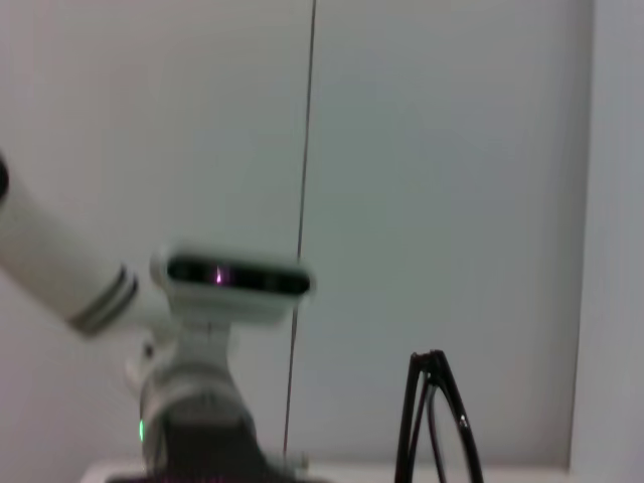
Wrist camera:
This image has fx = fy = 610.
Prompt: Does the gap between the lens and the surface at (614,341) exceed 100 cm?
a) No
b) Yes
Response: a

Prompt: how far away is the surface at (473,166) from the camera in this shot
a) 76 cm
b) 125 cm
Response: a

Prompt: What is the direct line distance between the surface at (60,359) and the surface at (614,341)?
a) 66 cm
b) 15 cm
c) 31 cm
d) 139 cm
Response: a

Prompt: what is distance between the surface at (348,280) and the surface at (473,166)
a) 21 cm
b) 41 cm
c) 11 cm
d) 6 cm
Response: a

